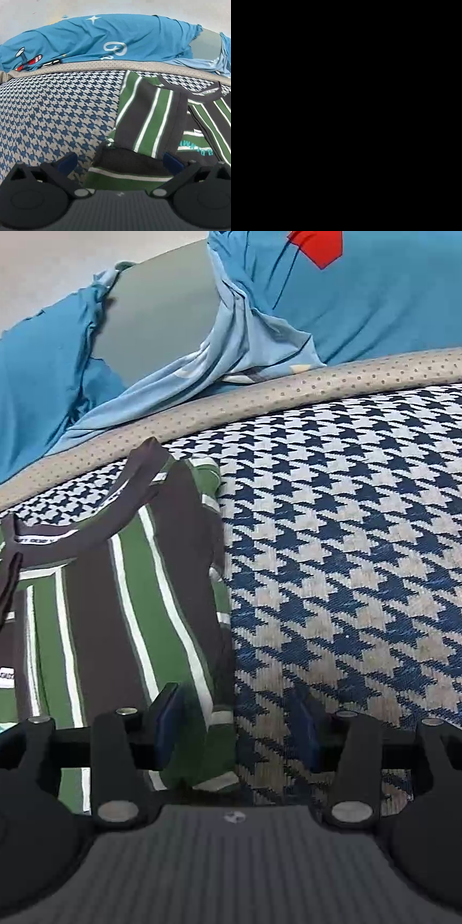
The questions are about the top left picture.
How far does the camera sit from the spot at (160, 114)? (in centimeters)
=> 24.0 cm.
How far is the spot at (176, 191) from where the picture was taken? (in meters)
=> 0.060 m.
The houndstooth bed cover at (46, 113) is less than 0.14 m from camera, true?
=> No.
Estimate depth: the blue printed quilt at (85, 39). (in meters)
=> 0.366 m.
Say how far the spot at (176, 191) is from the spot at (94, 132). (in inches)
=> 7.6 in.
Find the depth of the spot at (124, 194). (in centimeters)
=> 5.8 cm.
